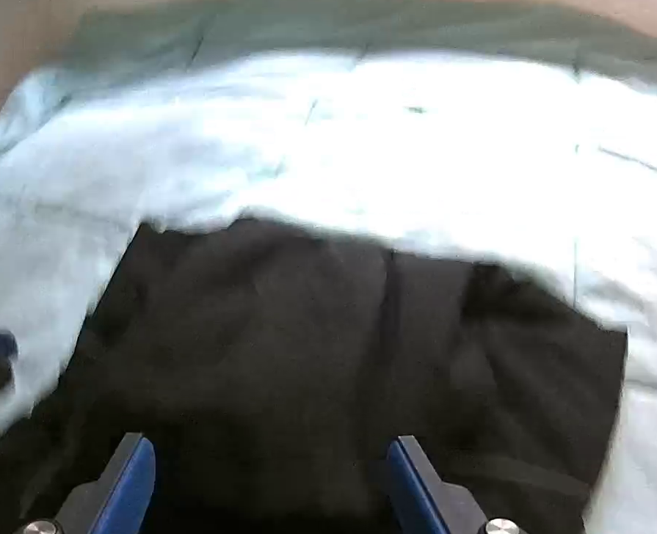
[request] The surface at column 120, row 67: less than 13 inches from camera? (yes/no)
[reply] No.
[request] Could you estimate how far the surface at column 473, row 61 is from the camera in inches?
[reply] Approximately 24.8 inches.
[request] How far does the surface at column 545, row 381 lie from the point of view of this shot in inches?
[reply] The depth is 11.5 inches.
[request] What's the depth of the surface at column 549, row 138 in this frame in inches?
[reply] Approximately 19.8 inches.
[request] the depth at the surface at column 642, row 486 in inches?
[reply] Approximately 9.5 inches.
